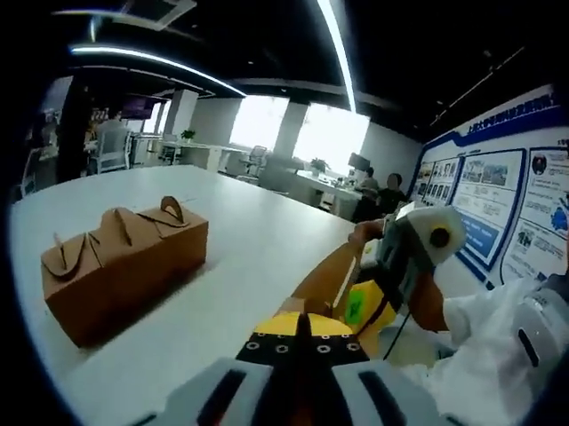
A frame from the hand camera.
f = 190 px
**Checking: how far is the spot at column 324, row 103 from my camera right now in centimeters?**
376 centimeters.

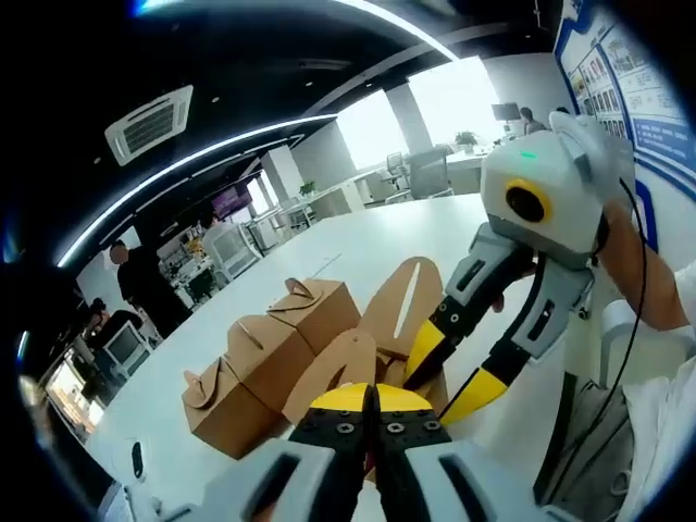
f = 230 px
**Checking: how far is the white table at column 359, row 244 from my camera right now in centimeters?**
70 centimeters.

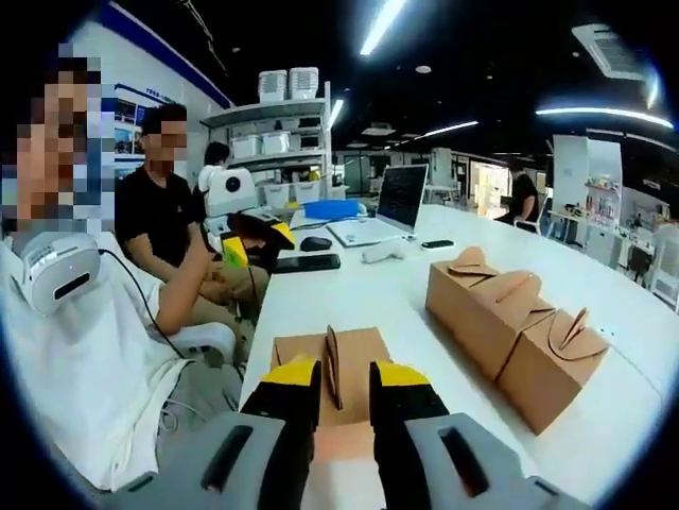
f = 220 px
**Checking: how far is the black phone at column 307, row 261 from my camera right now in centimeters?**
57 centimeters.

